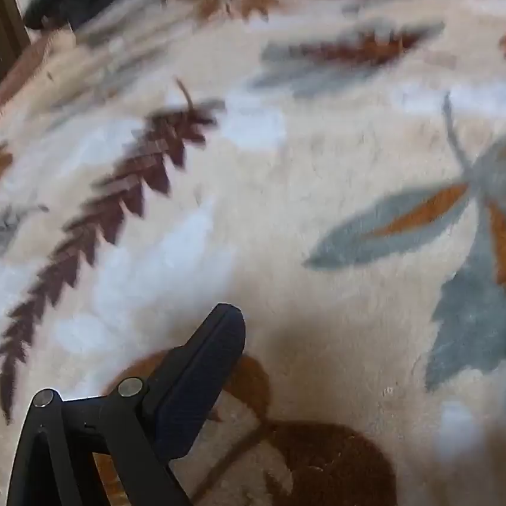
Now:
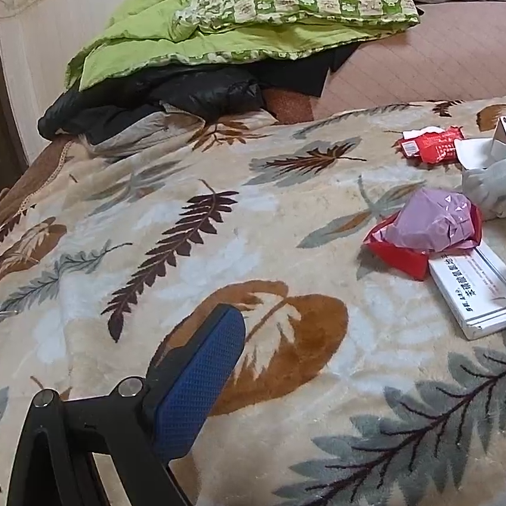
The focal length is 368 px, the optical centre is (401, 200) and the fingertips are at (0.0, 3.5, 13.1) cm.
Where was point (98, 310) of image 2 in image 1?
out of view
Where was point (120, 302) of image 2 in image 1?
[14, 338]
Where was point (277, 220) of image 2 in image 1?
[276, 177]
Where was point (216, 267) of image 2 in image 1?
[147, 286]
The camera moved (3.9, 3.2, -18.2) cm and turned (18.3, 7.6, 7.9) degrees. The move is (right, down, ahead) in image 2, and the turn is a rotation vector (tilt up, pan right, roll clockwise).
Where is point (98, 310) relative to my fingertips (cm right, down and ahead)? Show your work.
In image 1: out of view, so can't triangulate
Depth by eye ≈ 20.7 cm
Right of the camera ≈ -24.1 cm
Down from the camera ≈ 8.7 cm
Offset = (right, down, depth) - fingertips = (-24.1, 8.7, 20.7) - (0.0, 3.5, 13.1) = (-24.1, 5.2, 7.6) cm
Between the fingers? no
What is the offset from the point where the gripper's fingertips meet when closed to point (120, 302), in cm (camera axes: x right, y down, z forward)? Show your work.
In image 1: (14, 338)
Lens distortion: too large to triangulate
Depth by eye ≈ 22.0 cm
Right of the camera ≈ -22.3 cm
Down from the camera ≈ 8.1 cm
Offset = (right, down, depth) - fingertips = (-22.3, 8.1, 22.0) - (0.0, 3.5, 13.1) = (-22.3, 4.6, 8.9) cm
Between the fingers? no
